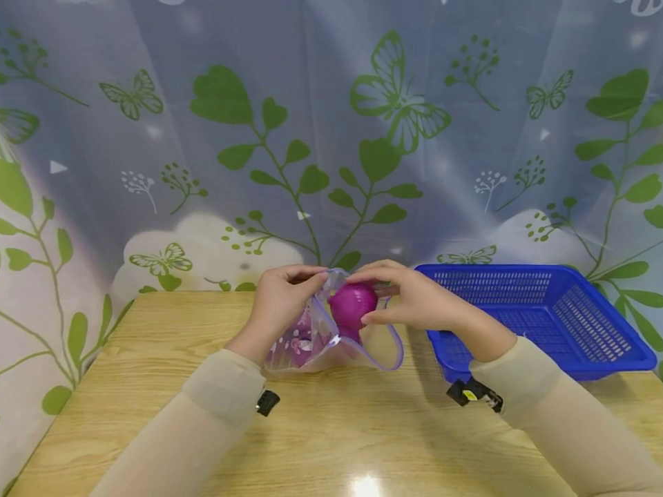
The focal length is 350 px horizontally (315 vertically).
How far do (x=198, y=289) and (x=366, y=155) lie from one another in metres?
0.50

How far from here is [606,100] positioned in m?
0.50

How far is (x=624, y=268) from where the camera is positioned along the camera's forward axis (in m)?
0.63

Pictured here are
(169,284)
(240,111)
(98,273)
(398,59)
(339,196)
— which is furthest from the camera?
(169,284)

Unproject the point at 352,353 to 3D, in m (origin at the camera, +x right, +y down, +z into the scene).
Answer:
(0.029, 0.161, 0.480)

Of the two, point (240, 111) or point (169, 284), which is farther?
point (169, 284)

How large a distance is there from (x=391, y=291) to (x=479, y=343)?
0.13m

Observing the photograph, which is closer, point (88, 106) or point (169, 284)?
point (88, 106)

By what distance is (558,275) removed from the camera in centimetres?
68.5

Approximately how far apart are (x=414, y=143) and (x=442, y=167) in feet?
0.28

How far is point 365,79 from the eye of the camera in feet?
1.46

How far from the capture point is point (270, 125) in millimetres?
509

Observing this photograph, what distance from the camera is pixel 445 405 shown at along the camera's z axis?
550 mm

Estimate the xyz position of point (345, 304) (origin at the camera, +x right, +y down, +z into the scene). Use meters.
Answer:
(0.018, 0.080, 0.445)

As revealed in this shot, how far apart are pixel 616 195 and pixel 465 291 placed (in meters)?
0.34

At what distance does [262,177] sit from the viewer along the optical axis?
0.57 metres

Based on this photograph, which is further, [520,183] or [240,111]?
[520,183]

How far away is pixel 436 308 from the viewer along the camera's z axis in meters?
0.39

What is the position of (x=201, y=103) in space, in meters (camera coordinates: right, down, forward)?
(-0.177, -0.220, 0.490)

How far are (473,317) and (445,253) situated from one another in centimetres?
31.9

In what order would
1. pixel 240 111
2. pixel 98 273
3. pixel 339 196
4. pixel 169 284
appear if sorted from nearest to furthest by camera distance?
pixel 240 111 → pixel 339 196 → pixel 98 273 → pixel 169 284

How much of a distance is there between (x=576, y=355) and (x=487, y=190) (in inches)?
15.03

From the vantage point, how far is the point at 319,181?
0.57m
